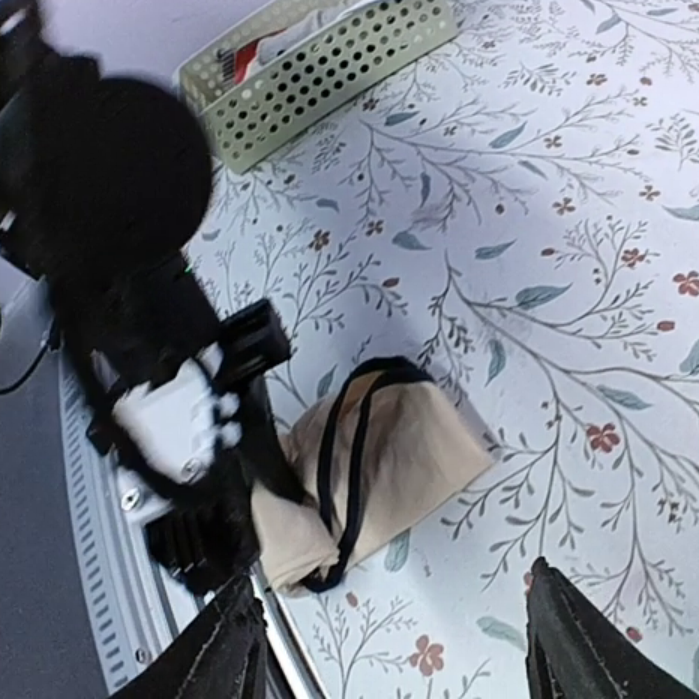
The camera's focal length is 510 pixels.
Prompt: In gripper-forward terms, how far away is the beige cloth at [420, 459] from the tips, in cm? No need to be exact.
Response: ~14 cm

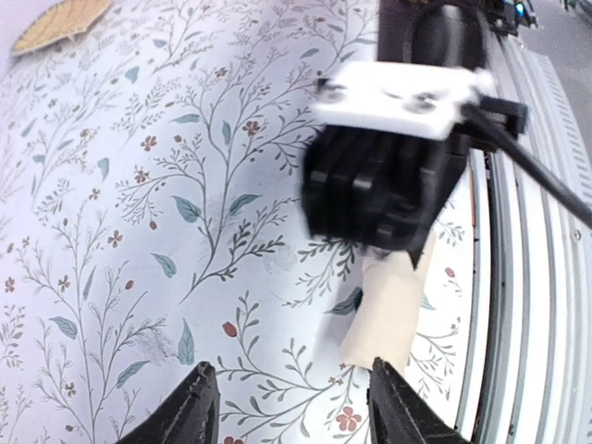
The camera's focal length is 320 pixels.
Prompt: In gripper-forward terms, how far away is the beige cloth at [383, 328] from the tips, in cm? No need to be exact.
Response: ~5 cm

